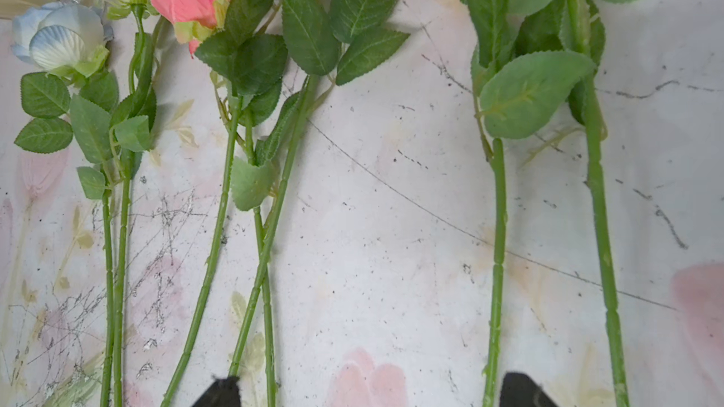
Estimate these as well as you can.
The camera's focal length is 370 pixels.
If you stood in front of the camera, facing it, which way, right or left, would you turn your head to look straight at the orange rose stem at (x=496, y=144)?
Left.

If every pixel's y is replaced by the image height minus y, which side of the leafy flower stem at (x=310, y=80) does the orange rose stem at (x=496, y=144) land on, right or left?
Right.

